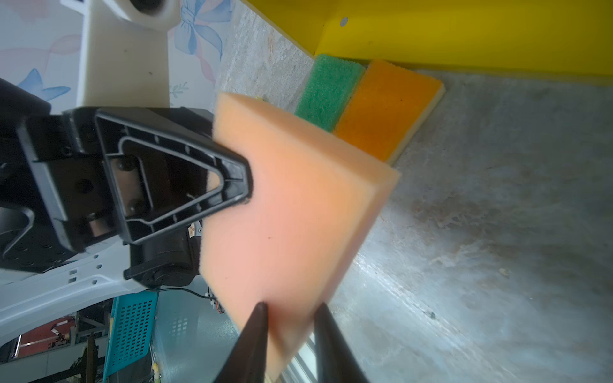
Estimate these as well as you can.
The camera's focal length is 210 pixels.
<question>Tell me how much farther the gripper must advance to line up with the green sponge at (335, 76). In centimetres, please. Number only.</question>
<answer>20.6</answer>
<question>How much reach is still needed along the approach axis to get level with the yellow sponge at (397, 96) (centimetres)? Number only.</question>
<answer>14.2</answer>
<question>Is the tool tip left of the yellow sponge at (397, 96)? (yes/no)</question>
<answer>yes</answer>
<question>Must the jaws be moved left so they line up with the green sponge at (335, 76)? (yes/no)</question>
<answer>no</answer>
